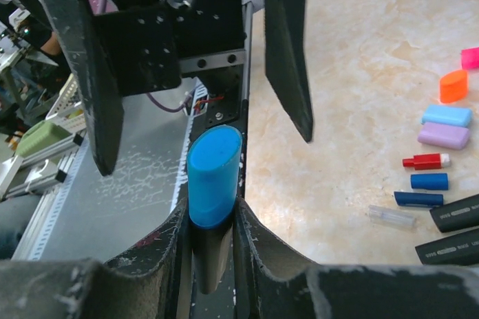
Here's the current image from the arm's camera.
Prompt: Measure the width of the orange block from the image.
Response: 1.1 inches.

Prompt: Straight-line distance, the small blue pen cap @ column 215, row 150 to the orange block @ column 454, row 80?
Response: 13.5 inches.

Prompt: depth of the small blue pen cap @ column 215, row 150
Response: 3.9 inches.

